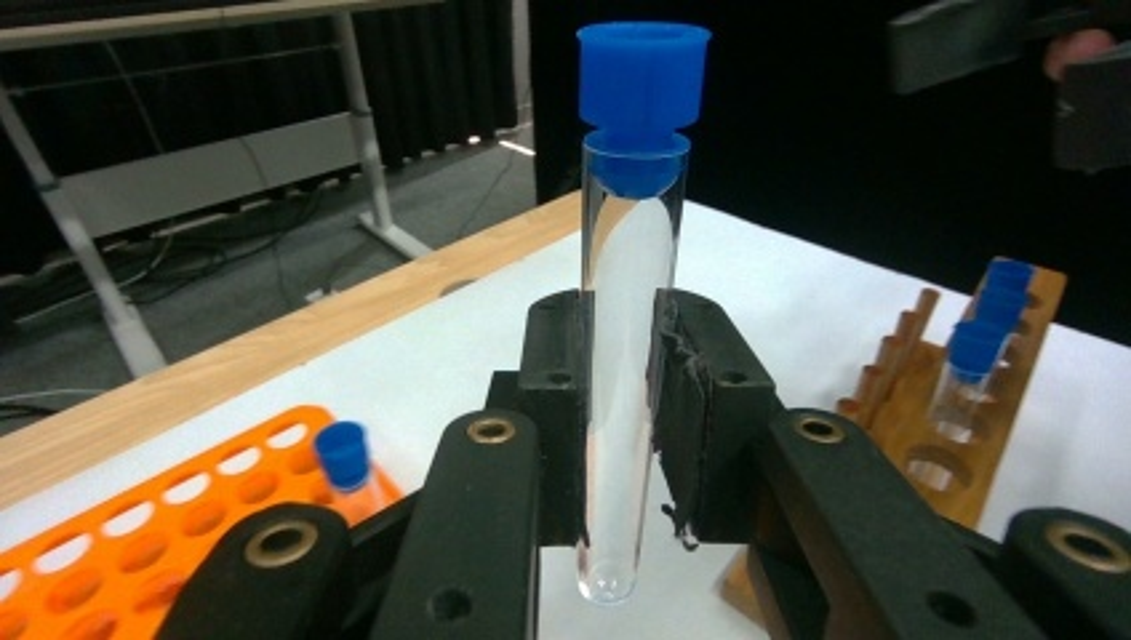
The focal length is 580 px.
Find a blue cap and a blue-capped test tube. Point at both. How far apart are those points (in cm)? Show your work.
Blue cap: pixel (340, 441), depth: about 18.2 cm
Blue-capped test tube: pixel (641, 57), depth: about 5.8 cm
Difference in the image plane: about 10.2 cm
Depth difference = 18.2 - 5.8 = 12.4 cm
Straight-line distance = sqrt(difference in the image plane^2 + depth difference^2) = sqrt(10.2^2 + 12.4^2) = 16.1 cm
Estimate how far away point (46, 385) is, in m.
1.308
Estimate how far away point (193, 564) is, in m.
0.222
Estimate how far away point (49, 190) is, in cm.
123.8
